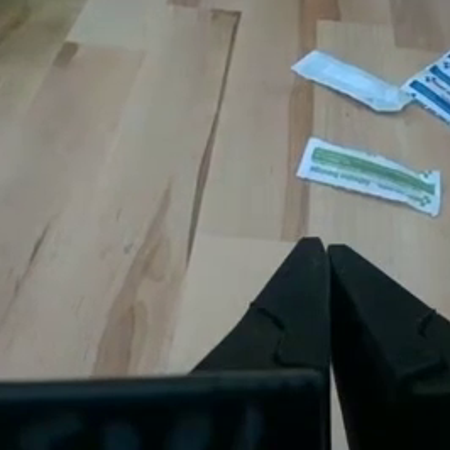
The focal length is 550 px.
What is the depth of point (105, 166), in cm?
22.9
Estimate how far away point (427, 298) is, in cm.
19.8
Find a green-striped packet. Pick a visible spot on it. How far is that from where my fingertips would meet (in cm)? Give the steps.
Where the fingertips would meet: pixel (333, 266), depth ≈ 11.0 cm
Green-striped packet: pixel (339, 166), depth ≈ 23.8 cm
Forward = object depth - fingertip depth = 23.8 - 11.0 = 12.8 cm
Right of the fingertips ≈ 1.5 cm
Down from the fingertips ≈ -2.1 cm
Distance = √(forward² + right² + down²) = √(12.8² + 1.5² + (-2.1)²) = 13.1 cm
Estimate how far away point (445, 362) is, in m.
0.061
